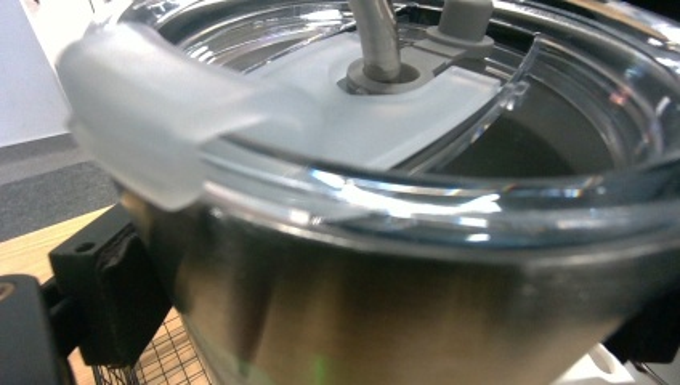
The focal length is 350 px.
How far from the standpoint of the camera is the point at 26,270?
329mm

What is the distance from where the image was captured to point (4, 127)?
52.00 inches

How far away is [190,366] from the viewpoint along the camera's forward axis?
0.901 ft

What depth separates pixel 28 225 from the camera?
1169mm

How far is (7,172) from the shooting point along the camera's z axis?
1352mm

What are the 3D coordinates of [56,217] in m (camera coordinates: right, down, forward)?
(-0.987, 0.086, 1.203)

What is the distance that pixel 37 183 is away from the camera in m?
1.321

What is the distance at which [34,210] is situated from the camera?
4.001ft

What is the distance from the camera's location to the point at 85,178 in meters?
1.363

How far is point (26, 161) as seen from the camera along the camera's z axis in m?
1.410
